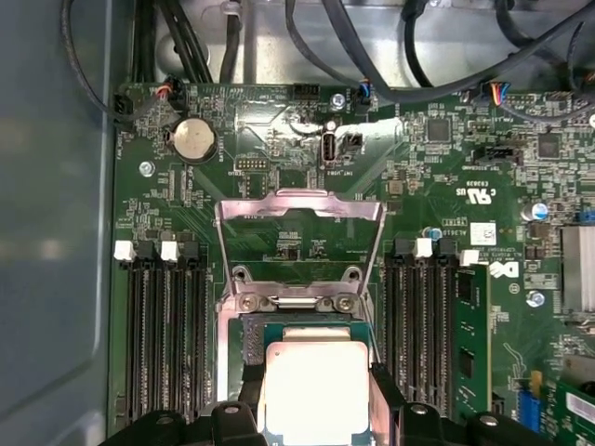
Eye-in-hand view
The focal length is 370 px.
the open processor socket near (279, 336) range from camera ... 15 cm
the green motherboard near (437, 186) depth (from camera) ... 19 cm
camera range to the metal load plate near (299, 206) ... 13 cm
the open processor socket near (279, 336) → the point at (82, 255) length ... 9 cm
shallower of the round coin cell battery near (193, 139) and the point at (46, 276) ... the point at (46, 276)
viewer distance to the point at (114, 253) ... 18 cm
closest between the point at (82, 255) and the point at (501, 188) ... the point at (82, 255)
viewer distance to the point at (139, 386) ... 17 cm
